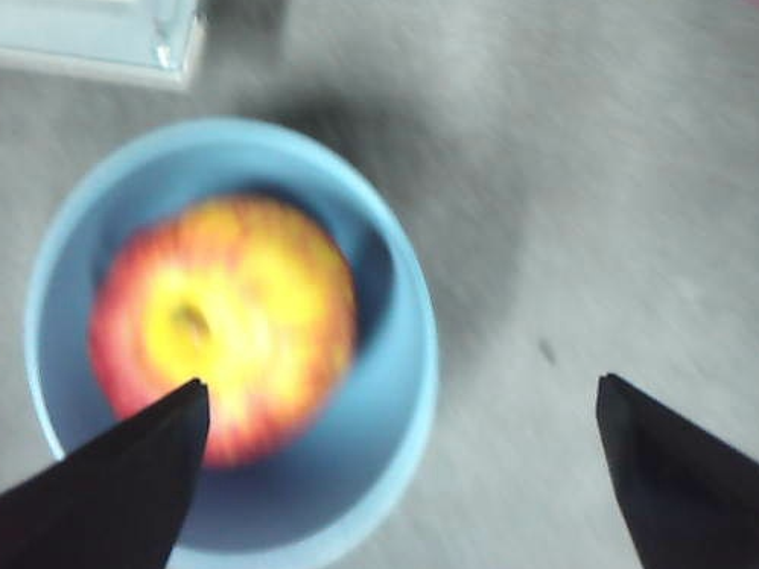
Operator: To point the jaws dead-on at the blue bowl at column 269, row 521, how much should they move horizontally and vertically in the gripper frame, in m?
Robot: Left: 0.038 m and down: 0.075 m.
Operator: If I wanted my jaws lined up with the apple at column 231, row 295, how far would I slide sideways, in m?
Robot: Left: 0.046 m.
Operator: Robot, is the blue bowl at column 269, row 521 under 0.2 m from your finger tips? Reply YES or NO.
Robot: YES.
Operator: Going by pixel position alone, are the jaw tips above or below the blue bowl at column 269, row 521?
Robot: Above.
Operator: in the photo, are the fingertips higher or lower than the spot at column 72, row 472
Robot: Higher.
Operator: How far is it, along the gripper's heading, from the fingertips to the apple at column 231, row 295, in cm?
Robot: 5.9 cm.
